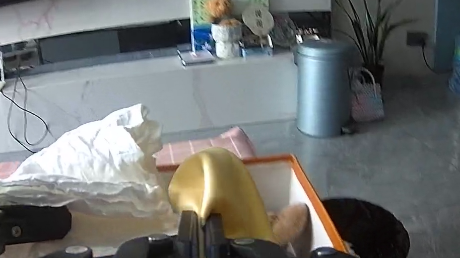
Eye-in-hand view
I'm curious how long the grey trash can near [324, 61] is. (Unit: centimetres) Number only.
41.4
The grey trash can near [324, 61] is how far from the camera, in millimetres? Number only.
1429
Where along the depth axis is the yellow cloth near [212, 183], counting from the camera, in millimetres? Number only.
152
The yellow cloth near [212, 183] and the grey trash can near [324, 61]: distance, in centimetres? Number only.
139.6
